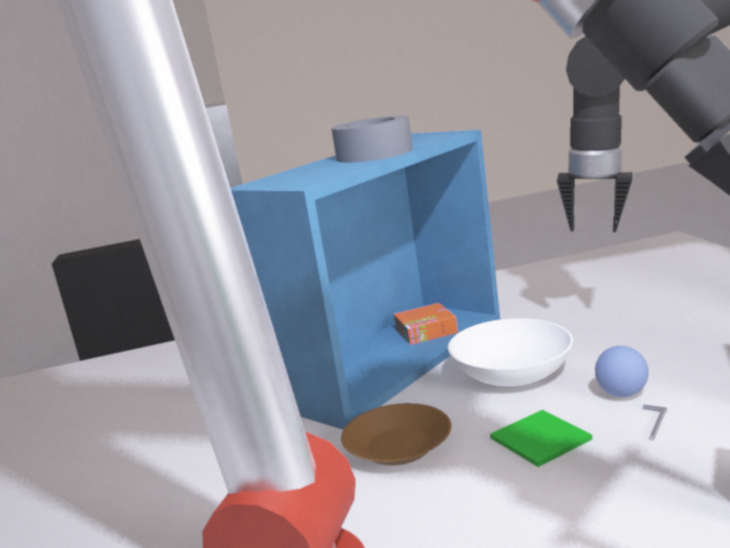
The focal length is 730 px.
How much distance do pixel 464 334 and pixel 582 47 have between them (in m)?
0.441

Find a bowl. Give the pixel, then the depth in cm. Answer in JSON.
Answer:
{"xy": [511, 351], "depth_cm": 111.2}

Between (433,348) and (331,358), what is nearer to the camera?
(331,358)

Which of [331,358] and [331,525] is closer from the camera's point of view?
[331,525]

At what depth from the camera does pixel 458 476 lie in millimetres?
838

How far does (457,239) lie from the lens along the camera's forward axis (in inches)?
49.14

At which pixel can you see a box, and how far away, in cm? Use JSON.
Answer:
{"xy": [425, 323], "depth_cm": 117.9}

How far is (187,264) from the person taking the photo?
55.8cm

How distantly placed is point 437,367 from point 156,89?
0.705 meters

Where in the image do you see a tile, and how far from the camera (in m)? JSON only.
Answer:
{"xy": [540, 437], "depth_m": 0.875}

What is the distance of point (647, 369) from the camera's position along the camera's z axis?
3.047ft

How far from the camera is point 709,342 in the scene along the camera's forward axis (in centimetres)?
106.3

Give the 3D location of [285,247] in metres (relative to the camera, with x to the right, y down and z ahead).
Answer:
(-0.103, -0.033, 0.936)

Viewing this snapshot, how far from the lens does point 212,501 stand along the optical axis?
2.836ft

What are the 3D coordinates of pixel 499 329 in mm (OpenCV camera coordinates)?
(209, 86, 1129)

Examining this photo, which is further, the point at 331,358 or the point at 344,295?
the point at 344,295

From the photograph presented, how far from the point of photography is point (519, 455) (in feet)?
2.810

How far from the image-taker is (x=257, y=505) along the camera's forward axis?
0.593 m

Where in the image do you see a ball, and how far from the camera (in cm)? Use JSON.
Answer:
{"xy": [621, 371], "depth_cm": 91.7}

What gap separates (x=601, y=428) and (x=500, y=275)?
628mm

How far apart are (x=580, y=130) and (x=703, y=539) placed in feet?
1.811
